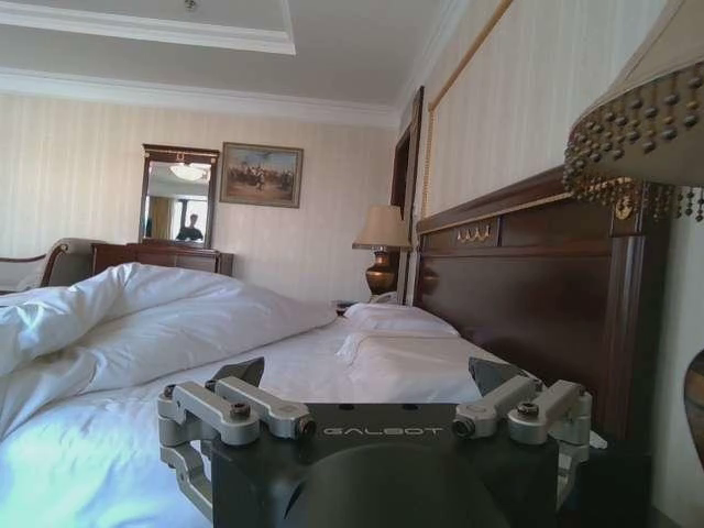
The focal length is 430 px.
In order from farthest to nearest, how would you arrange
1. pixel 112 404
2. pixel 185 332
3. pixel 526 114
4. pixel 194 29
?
pixel 194 29 > pixel 526 114 > pixel 185 332 > pixel 112 404

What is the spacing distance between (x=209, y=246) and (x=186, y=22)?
1.98m

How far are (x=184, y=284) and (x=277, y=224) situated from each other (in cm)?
312.7

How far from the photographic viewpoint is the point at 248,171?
4.35 m

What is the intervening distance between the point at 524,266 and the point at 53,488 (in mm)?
1238

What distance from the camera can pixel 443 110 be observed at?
258.5 centimetres

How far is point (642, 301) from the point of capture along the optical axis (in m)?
0.78

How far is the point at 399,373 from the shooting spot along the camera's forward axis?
95.0cm

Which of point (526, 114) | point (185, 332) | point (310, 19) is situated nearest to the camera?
point (185, 332)

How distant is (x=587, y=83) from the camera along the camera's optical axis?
108.3 centimetres

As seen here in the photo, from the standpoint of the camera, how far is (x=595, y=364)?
0.92 meters

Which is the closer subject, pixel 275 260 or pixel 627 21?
pixel 627 21

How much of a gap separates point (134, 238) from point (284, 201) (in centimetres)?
154.3

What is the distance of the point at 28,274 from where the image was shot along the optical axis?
4019mm

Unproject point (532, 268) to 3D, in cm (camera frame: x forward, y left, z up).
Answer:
(122.6, -53.2, -0.4)

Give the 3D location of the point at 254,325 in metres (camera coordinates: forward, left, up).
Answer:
(1.470, 0.312, -0.197)

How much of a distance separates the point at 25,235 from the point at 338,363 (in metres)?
4.30

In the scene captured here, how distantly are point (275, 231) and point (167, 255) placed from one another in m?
1.06

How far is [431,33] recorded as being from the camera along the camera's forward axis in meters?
2.91

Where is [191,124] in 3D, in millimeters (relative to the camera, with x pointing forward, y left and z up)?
(4321, 1553, 1437)

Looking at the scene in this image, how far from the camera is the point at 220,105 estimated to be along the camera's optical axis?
433.2 cm

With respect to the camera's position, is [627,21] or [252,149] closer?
[627,21]

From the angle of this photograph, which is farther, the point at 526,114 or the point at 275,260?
the point at 275,260
